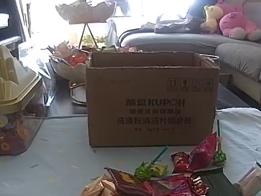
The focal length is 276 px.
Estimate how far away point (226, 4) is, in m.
2.501
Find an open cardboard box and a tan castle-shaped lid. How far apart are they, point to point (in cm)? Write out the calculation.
Open cardboard box: at (151, 100), depth ~ 46.1 cm
Tan castle-shaped lid: at (2, 105), depth ~ 45.2 cm
Offset in the image plane ~ 25.5 cm
Depth offset = 46.1 - 45.2 = 0.9 cm
Distance = sqrt(offset in the image plane**2 + depth offset**2) = sqrt(25.5**2 + 0.9**2) = 25.5 cm
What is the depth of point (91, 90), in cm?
46.0
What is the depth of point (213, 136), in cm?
43.2
